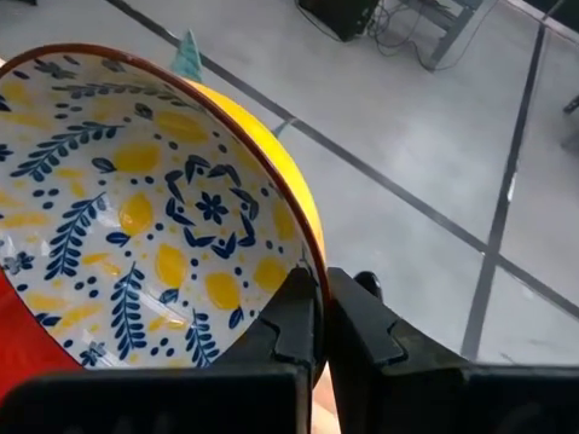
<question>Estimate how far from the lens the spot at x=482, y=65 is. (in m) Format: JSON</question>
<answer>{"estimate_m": 3.239}</answer>
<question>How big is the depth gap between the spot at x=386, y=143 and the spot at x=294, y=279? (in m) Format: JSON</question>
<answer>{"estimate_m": 2.173}</answer>
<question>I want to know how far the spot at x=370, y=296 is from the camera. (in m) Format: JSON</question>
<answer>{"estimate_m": 0.086}</answer>
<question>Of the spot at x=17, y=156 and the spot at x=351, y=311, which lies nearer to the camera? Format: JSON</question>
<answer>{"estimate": "spot at x=351, y=311"}</answer>
